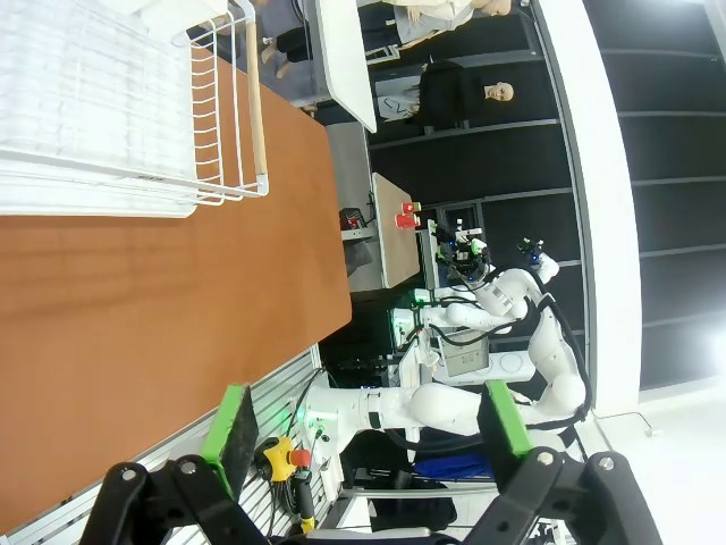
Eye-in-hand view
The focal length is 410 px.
Prompt: nearer the camera? point (401,292) or point (652,407)
Response: point (401,292)

Prompt: Find the distance between point (114,45) and the camera.
Response: 40 cm

Prompt: what's the real distance point (452,99) to point (652,407)
Response: 362 cm

